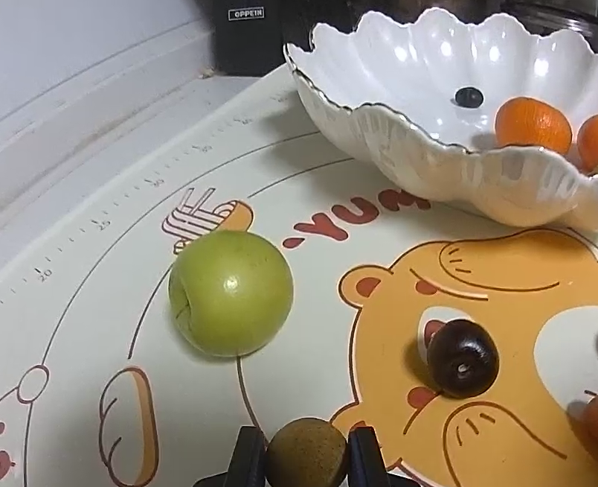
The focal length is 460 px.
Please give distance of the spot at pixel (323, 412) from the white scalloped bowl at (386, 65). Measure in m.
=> 0.283
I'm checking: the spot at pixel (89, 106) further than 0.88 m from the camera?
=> no
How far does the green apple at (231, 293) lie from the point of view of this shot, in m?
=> 0.158
